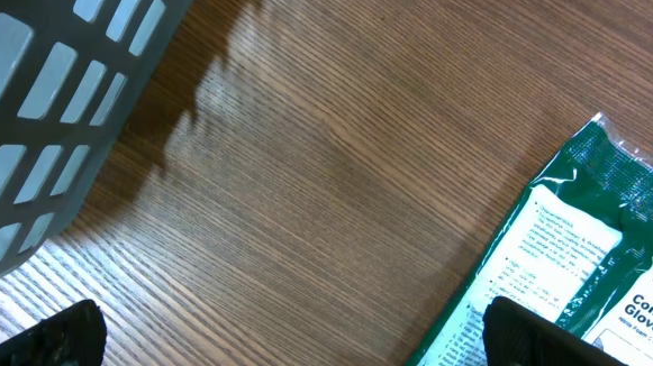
Input: whats the distance gripper tips -> the grey basket located at (36, 90)
[millimeters] Answer in a sentence.
Output: The gap is 120mm.
